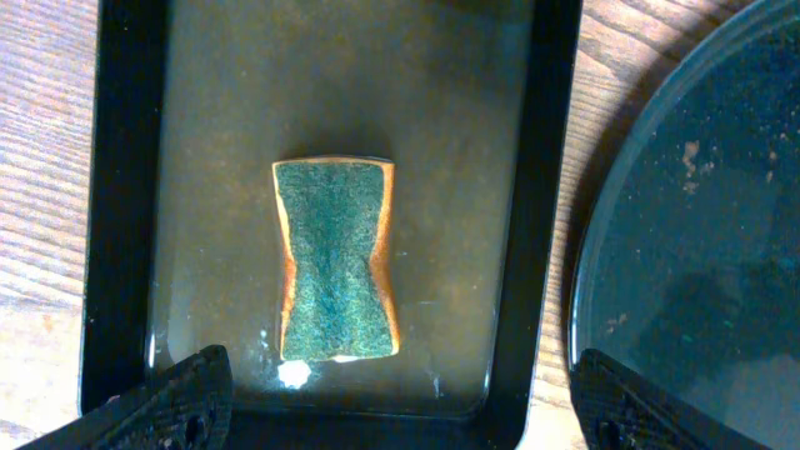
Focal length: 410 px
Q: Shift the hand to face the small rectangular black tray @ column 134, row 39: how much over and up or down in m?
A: left by 0.110 m, up by 0.068 m
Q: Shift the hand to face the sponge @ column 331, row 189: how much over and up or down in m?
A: left by 0.029 m, up by 0.010 m
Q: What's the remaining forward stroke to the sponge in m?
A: ~0.091 m
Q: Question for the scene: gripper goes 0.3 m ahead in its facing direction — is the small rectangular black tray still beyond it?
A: no
